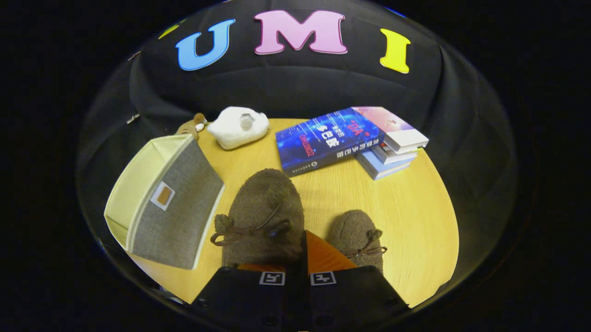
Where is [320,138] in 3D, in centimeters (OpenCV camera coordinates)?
(5.3, -9.8, 37.0)

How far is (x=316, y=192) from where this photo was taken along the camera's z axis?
33.5 centimetres

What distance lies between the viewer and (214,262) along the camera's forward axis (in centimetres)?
21.3

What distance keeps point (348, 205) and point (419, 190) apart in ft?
0.716

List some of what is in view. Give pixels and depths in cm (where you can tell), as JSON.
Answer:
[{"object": "round wooden table", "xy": [415, 221], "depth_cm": 25.2}, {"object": "fabric storage box", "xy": [161, 198]}]

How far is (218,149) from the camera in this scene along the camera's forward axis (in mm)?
456

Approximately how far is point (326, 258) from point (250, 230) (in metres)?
0.067

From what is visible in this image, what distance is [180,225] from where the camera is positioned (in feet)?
0.611

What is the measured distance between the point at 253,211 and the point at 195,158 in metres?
0.203

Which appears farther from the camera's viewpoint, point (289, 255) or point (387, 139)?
point (387, 139)

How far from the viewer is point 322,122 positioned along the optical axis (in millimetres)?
412

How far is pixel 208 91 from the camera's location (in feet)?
1.735

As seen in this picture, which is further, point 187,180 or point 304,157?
point 304,157

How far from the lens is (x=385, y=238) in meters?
0.242

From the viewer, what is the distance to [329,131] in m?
0.376

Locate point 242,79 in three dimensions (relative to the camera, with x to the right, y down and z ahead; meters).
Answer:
(-0.240, -0.450, 0.490)

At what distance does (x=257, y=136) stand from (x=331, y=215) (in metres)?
0.338

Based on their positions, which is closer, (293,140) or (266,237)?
(266,237)
